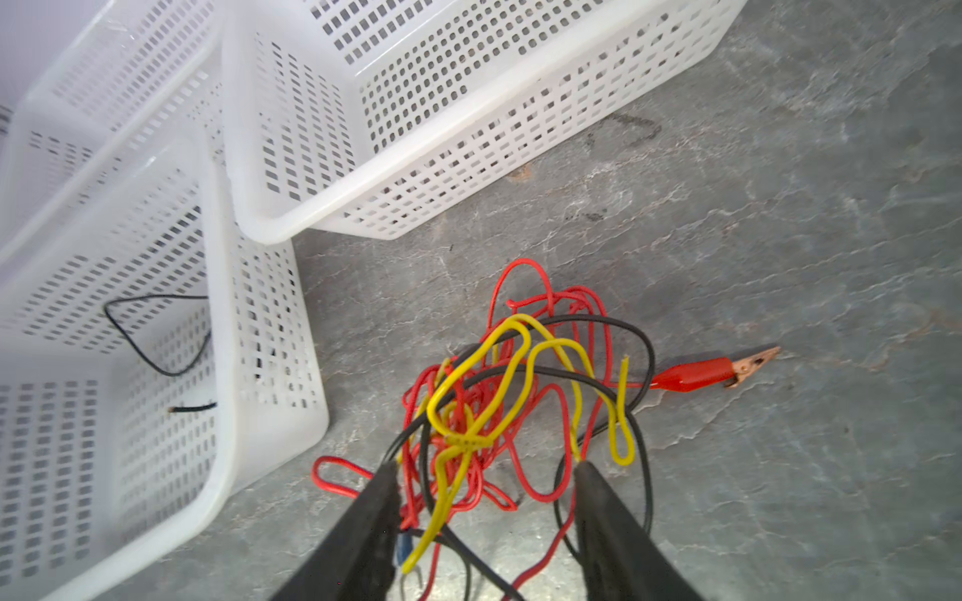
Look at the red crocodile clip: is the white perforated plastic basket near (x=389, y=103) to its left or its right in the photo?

left

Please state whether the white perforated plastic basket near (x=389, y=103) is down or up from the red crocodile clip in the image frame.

up

